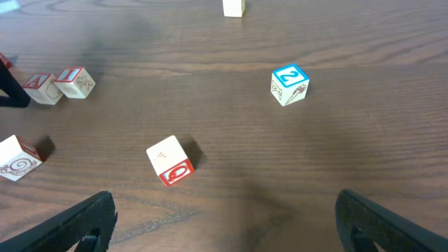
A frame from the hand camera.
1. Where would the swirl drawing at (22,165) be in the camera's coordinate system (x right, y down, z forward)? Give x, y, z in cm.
-20.7, 4.2, 23.4
